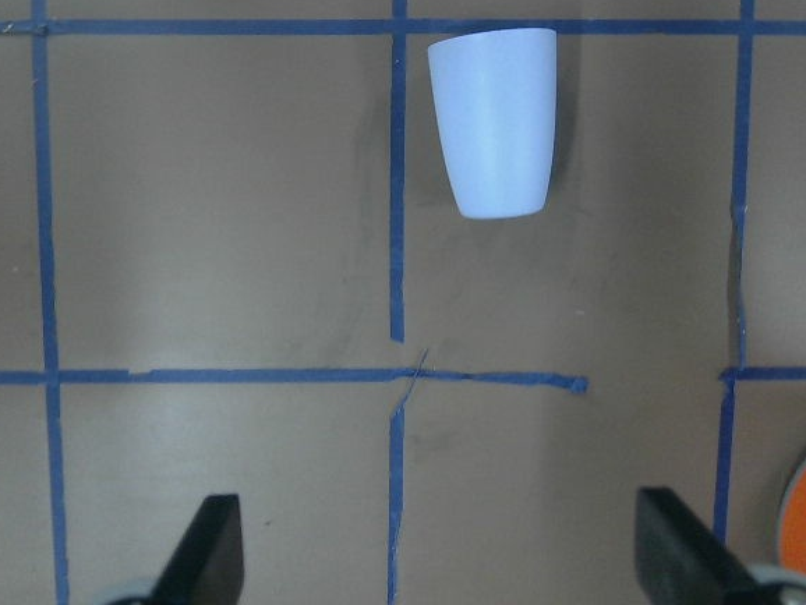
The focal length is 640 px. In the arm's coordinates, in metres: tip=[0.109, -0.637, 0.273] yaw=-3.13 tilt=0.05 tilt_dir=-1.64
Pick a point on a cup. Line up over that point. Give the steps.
Cup: at (492, 78)
Going straight down, the gripper lands at: (403, 335)
Gap right in the picture ~ 0.053 m
Gap up in the picture ~ 0.160 m
Picture right, in the arm's axes = (cos(yaw), sin(yaw)) = (cos(-3.13), sin(-3.13)) = (-1.000, -0.012)
Picture up, in the arm's axes = (-sin(yaw), cos(yaw)) = (0.012, -1.000)
Move = gap right * picture right + gap up * picture up = 0.053 * (-1.000, -0.012) + 0.160 * (0.012, -1.000) = (-0.051, -0.161) m
Goal = tip + move = (0.109, -0.637) + (-0.051, -0.161) = (0.058, -0.798) m
Length of the move = sqrt((-0.051)**2 + (-0.161)**2) = 0.169 m
Lined up before the move (within 0.02 m)? 0.169 >= 0.02, so no
